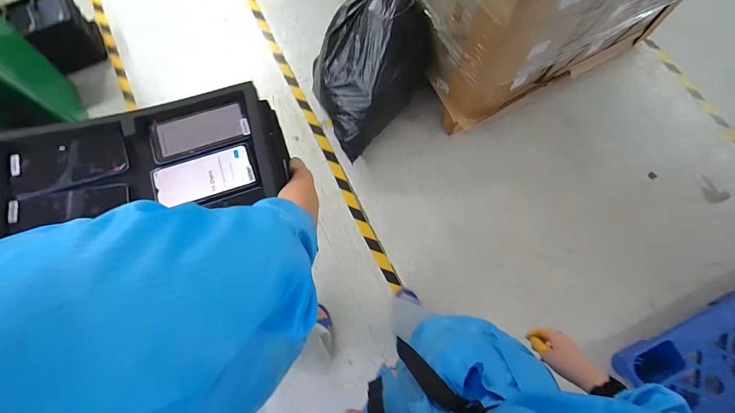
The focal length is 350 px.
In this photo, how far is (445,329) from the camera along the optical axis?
28.00 inches

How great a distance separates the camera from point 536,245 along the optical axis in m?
1.434

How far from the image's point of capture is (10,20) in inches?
58.61

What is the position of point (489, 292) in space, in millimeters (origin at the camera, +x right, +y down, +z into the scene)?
(513, 363, 1481)

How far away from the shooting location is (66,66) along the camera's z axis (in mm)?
1575

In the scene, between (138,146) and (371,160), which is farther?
(371,160)

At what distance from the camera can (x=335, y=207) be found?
5.051 ft

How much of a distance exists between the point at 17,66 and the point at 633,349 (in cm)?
269.5

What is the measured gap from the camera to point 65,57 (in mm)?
1564

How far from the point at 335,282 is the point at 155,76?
136.8 cm

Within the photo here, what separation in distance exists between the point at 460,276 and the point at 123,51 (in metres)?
1.983

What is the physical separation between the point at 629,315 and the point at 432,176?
34.97 inches

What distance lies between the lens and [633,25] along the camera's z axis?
5.821ft

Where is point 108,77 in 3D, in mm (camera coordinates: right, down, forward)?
(-1218, -608, 1649)

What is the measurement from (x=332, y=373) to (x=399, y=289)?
0.400 m

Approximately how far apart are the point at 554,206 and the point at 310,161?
105.4cm

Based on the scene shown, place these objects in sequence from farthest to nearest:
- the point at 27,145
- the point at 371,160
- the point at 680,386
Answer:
the point at 371,160, the point at 680,386, the point at 27,145

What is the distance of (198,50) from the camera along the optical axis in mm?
1820

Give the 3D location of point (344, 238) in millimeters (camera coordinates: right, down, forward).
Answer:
(-96, 134, 1497)

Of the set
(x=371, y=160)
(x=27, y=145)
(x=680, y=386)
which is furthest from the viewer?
(x=371, y=160)

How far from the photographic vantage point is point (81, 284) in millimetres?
180

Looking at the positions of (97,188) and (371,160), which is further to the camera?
(371,160)
